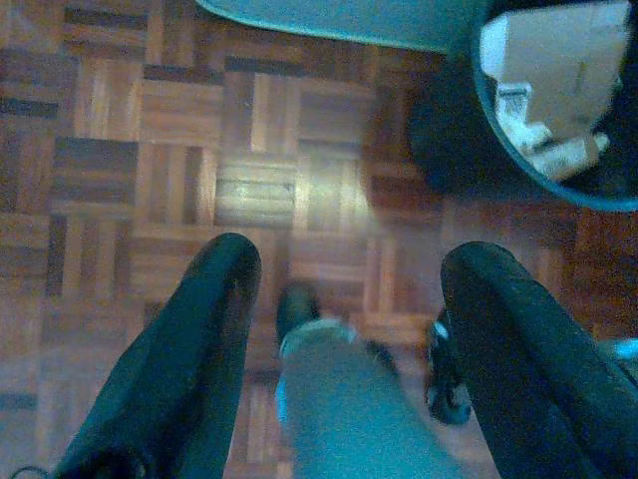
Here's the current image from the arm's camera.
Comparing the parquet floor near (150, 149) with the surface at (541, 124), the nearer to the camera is the surface at (541, 124).
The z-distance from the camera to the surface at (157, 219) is six hundred twenty-nine millimetres.
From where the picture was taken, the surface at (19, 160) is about six hundred sixteen millimetres away.
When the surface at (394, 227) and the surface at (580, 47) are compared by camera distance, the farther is the surface at (394, 227).
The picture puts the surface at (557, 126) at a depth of five hundred thirty-two millimetres.
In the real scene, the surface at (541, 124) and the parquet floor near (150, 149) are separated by five hundred sixty-five millimetres, point to point.
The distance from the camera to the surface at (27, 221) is six hundred seventeen millimetres.
